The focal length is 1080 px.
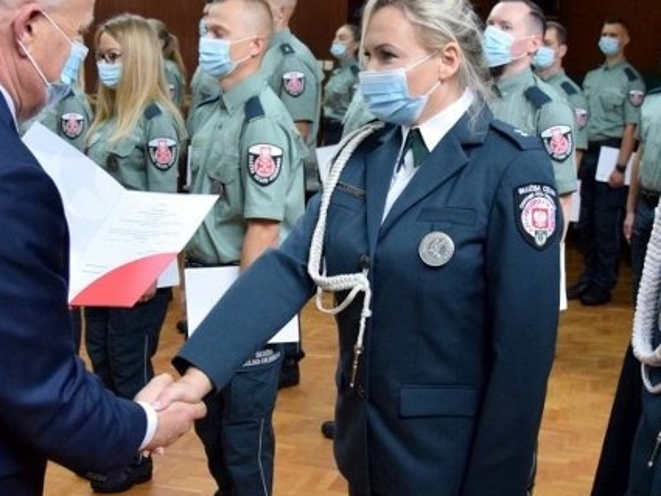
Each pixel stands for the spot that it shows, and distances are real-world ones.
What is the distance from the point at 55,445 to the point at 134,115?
93.9 inches

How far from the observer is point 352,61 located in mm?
8225

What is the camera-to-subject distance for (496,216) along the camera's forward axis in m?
1.92

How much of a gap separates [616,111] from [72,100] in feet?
16.2

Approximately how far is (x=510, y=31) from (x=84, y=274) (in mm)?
2720

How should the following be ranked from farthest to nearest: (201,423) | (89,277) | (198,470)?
(198,470), (201,423), (89,277)

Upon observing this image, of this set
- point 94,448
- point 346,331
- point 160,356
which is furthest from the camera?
point 160,356

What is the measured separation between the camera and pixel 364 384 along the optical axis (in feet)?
6.63

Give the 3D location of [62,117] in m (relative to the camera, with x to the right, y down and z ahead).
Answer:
(-1.08, -0.52, 4.43)

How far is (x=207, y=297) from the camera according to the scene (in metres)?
3.21

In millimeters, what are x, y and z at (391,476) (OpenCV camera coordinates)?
(112, 421, 1972)

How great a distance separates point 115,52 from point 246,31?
88cm

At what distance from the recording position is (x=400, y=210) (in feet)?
6.48

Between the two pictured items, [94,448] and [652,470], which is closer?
[652,470]

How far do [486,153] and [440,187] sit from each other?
0.36 feet

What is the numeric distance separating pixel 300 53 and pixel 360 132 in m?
4.63

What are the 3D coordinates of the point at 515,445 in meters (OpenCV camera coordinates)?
(0.33, 0.36, 1.92)

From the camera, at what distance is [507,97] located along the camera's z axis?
4907 mm

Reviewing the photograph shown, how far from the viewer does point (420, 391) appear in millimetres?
1961

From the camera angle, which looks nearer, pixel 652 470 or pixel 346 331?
pixel 652 470

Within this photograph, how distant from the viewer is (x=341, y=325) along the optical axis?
83.3 inches

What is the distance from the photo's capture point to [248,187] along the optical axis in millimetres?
3277

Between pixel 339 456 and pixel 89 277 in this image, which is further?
pixel 89 277
